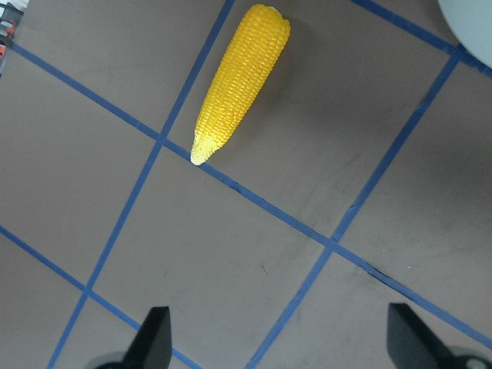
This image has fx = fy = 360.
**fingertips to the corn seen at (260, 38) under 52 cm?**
Yes

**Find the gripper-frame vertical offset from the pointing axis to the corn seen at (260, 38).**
Up: 18.3 cm

